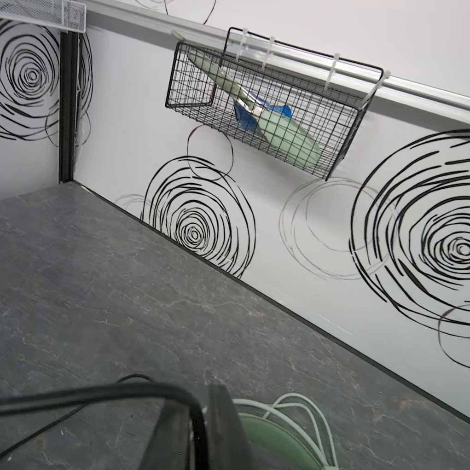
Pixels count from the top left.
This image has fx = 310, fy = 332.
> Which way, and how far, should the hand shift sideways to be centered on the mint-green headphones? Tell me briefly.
Best guess: 0.108 meters right.
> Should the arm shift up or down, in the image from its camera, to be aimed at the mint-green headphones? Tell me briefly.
Down, in its own frame.
